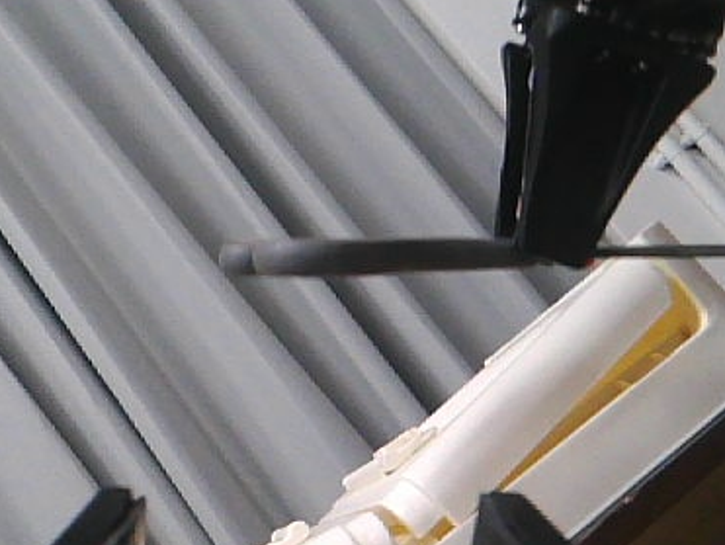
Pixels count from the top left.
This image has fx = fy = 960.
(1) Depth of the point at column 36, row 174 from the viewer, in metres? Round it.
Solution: The point at column 36, row 174 sits about 0.96 m away.
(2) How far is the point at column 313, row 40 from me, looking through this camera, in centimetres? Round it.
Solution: Depth: 109 cm.
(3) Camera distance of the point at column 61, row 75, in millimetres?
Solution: The depth is 993 mm.
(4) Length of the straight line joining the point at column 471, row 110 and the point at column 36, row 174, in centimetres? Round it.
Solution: Looks like 51 cm.
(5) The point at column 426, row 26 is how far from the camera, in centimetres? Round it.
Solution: Somewhere near 119 cm.
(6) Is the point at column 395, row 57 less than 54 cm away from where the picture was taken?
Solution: no
